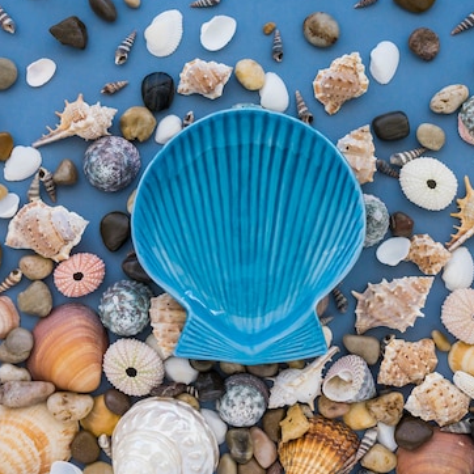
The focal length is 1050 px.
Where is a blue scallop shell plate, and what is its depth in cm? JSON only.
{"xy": [248, 233], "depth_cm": 70.0}
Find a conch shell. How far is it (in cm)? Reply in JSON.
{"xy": [80, 122], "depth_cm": 69.7}
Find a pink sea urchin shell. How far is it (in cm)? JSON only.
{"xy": [79, 275], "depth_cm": 70.2}
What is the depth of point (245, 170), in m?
0.692
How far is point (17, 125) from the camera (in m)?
0.718
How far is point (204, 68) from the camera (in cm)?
69.7
